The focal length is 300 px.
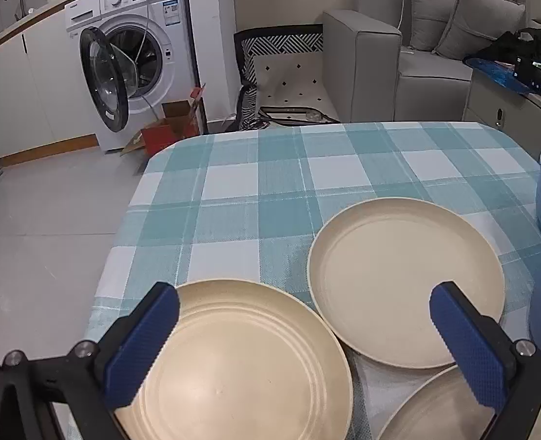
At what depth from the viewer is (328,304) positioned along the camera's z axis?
257mm

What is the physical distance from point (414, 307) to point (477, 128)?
1.464 feet

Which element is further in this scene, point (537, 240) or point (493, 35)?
point (493, 35)

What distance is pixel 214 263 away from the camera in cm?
31.1

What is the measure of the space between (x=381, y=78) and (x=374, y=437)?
113.4 cm

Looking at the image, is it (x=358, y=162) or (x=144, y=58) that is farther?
(x=144, y=58)

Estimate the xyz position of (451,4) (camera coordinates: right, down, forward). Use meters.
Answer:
(0.900, -1.102, 1.026)

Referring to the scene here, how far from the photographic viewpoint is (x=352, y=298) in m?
0.27

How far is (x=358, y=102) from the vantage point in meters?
1.07

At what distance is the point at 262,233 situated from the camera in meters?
0.34

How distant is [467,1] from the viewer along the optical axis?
2.870ft

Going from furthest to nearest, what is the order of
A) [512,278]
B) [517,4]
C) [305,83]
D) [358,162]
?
[305,83]
[517,4]
[358,162]
[512,278]

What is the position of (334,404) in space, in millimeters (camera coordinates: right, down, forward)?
(42, 135, 184)

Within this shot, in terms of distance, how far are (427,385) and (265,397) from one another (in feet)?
0.40

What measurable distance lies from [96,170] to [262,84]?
1.11 meters

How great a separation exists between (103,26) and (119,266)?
48.37 inches

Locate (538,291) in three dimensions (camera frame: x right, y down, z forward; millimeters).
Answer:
(223, 68, 173)

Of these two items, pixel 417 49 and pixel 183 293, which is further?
pixel 417 49

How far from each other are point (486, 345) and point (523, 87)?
907 mm

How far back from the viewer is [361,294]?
267 mm

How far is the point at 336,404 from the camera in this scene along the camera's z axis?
0.18 metres

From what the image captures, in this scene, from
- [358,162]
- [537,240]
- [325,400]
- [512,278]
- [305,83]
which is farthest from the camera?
[305,83]

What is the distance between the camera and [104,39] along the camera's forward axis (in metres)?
0.80
